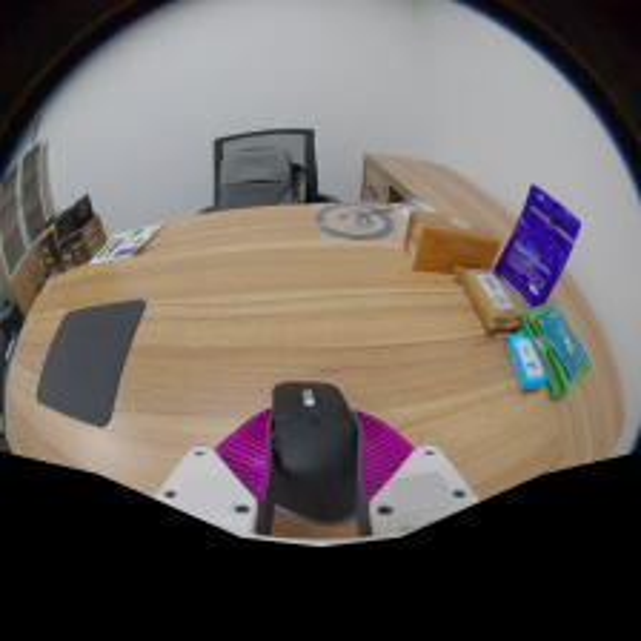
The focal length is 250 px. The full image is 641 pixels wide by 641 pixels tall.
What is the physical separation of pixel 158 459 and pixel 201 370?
110mm

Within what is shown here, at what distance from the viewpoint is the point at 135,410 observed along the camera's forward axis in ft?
0.659

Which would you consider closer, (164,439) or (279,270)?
(164,439)

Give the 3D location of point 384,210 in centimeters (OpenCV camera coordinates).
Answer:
(14.3, -24.4, 51.1)

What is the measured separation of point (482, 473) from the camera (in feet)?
0.548

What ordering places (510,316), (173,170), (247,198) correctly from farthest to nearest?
1. (173,170)
2. (247,198)
3. (510,316)

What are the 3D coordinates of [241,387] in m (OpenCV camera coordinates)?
(-0.078, 0.067, 0.233)

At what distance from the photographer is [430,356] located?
26.2 centimetres

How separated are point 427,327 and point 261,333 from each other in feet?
0.654

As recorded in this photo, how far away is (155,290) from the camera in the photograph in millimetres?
328

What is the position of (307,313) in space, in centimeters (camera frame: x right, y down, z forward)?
(-1.6, -0.7, 30.1)

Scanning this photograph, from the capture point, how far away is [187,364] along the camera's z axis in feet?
0.808

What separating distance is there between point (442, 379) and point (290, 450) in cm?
19.5

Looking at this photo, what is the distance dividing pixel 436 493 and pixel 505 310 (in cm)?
29.7

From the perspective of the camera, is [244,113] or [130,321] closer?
[130,321]

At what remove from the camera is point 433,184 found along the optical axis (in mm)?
737

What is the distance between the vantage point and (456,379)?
0.242m

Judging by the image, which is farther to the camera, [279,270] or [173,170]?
[173,170]

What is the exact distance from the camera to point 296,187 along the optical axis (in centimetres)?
84.4

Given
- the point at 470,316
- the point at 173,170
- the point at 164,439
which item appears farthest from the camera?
the point at 173,170

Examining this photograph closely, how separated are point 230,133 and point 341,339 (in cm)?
156.2

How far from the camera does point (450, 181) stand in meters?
0.823

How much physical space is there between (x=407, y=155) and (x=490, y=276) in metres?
1.430
